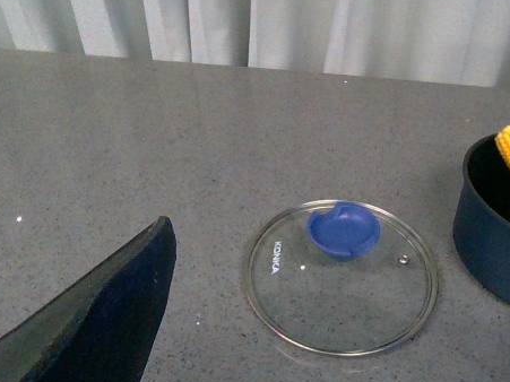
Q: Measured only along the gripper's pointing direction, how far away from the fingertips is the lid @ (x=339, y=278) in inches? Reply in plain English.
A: 8.0 in from the fingertips.
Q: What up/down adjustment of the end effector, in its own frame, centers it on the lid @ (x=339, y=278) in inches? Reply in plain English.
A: Just 9.1 in down.
